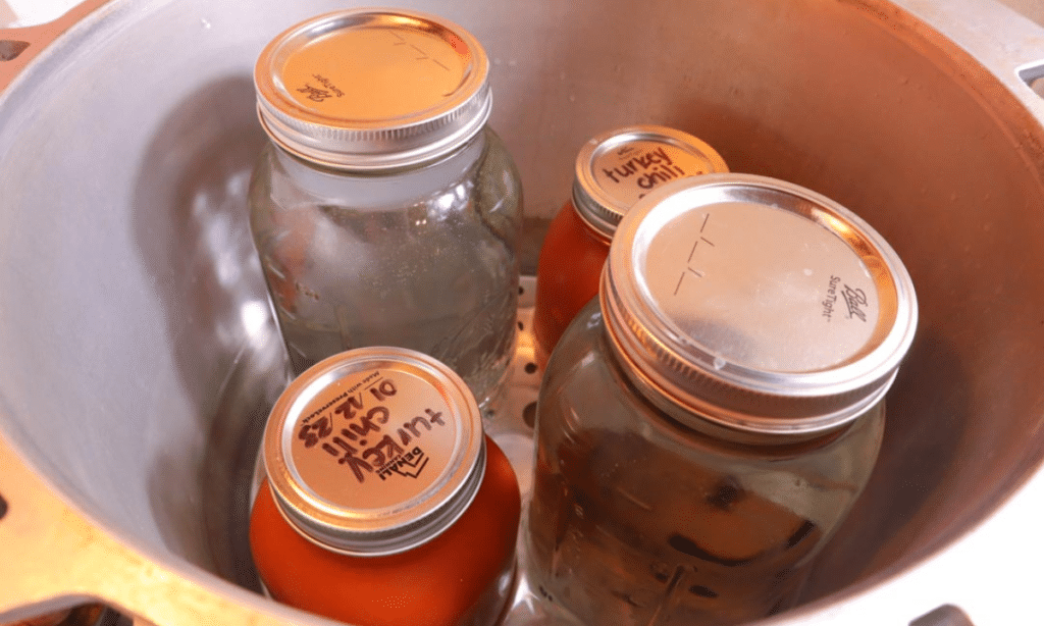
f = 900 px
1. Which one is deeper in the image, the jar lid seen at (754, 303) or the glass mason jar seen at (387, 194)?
The glass mason jar
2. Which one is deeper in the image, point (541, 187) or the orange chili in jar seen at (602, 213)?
Point (541, 187)
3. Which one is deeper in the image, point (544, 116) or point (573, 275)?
Point (544, 116)
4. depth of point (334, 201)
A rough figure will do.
Approximately 0.35 m
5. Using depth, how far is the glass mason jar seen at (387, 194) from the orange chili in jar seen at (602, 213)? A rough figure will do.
Approximately 0.09 m
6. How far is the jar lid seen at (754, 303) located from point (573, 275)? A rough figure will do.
Approximately 0.14 m
